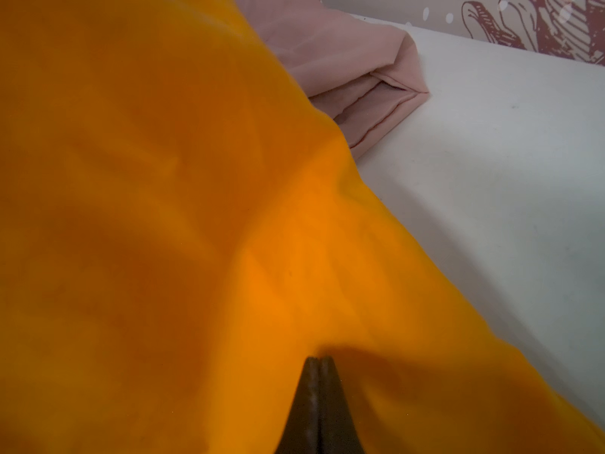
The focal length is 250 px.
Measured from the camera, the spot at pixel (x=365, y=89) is 23.7 cm away.
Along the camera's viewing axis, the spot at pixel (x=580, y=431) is 9.9 cm out.
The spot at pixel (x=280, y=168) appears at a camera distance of 9.7 cm.
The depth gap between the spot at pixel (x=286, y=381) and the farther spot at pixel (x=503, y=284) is 4.1 cm.
